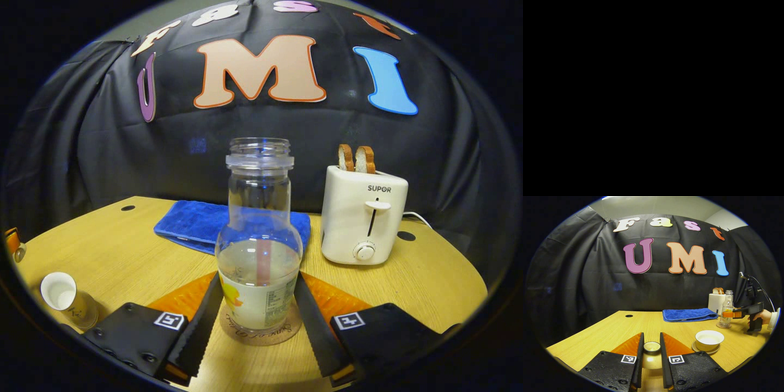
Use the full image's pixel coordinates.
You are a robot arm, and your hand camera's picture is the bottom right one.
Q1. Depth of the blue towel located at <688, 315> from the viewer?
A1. 0.497 m

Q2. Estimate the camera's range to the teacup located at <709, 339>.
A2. 0.179 m

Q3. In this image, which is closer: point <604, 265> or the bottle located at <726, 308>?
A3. The bottle located at <726, 308>

